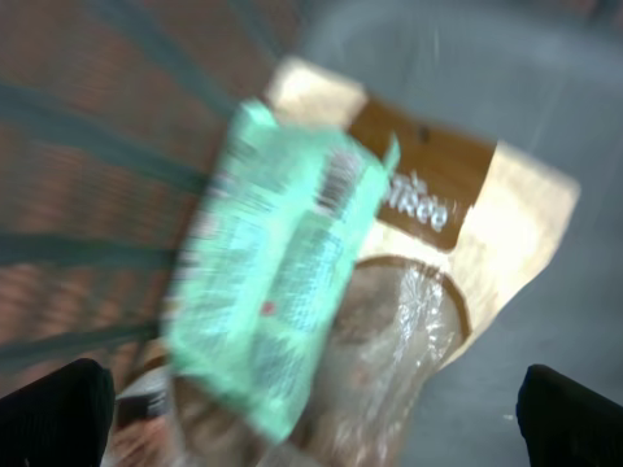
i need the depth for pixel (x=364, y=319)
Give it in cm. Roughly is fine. 18 cm
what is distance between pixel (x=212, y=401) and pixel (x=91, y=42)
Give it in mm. 151 mm
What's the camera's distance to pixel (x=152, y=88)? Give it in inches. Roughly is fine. 5 in
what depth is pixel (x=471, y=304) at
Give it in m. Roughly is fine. 0.19 m
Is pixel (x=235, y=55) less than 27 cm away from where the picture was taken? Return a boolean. True
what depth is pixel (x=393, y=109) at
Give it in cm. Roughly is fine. 22 cm
